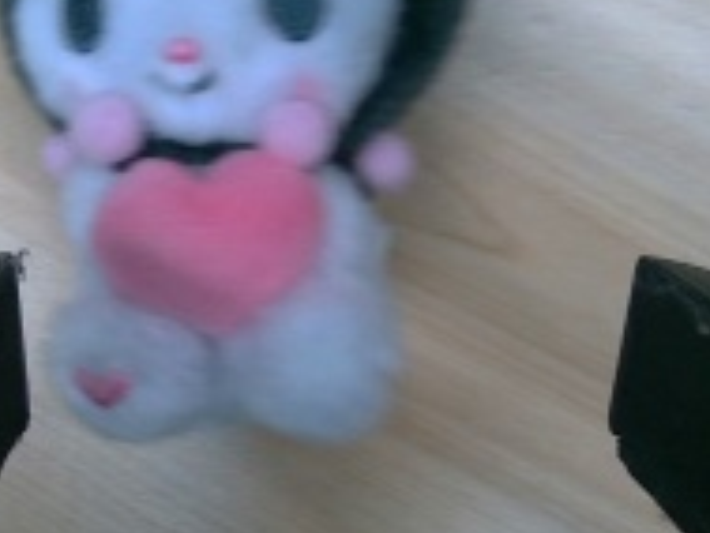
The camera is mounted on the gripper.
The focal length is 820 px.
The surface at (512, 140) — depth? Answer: roughly 15.8 cm
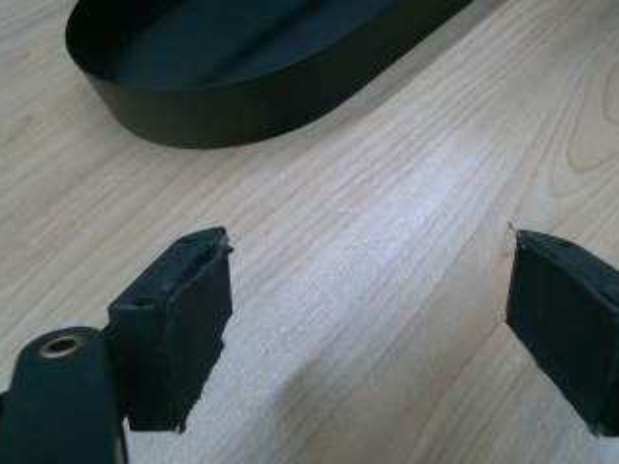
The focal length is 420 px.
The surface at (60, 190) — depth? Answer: roughly 18.7 cm
